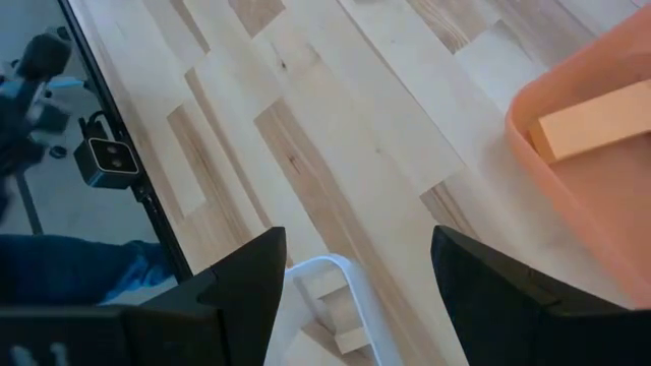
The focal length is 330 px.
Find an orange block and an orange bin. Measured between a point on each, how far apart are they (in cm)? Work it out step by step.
Orange block: pixel (608, 118), depth ~ 21.1 cm
Orange bin: pixel (595, 184), depth ~ 22.7 cm
Difference in the image plane ~ 4.3 cm
Depth difference = 22.7 - 21.1 = 1.6 cm
Straight-line distance = sqrt(difference in the image plane**2 + depth difference**2) = sqrt(4.3**2 + 1.6**2) = 4.6 cm
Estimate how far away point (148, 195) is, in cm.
36.7
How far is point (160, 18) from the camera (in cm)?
38.7
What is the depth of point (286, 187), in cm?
31.0
